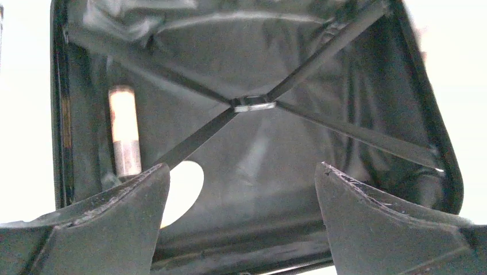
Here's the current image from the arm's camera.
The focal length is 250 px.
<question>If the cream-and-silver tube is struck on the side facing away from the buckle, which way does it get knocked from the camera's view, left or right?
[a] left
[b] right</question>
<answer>b</answer>
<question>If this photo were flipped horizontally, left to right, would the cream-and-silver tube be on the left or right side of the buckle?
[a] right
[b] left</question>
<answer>a</answer>
